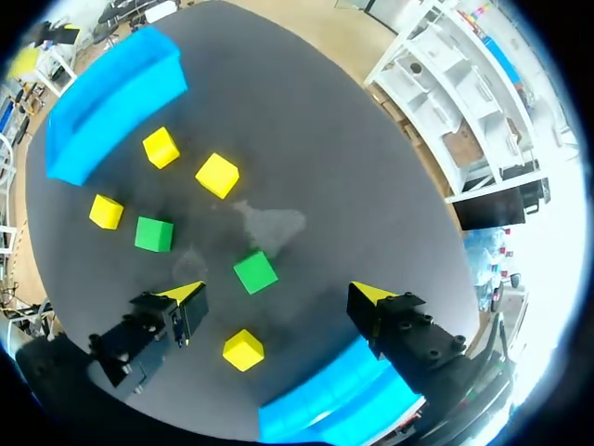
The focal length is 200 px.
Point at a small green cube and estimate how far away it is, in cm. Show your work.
Pixel: (256, 274)
Opposite edges: (246, 257), (264, 287)
Apparent size = √((264 - 246)² + (287 - 257)²) = 35 px
Actual size ≈ 3.0 cm
Distance = focal length · actual size / apparent size = 200 · 3.0 / 35 = 17.1 cm
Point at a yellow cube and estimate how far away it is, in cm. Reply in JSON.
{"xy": [217, 176], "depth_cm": 17.0}
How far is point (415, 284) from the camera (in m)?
0.214
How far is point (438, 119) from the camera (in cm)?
86.0
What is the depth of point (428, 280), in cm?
21.8
